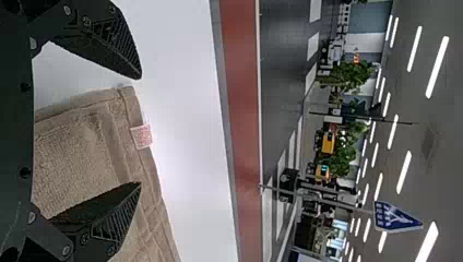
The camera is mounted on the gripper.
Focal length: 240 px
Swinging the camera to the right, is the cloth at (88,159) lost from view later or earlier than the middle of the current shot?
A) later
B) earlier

B) earlier

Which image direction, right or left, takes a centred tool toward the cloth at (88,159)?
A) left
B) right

A) left

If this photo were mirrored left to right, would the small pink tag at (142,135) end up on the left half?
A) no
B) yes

A) no

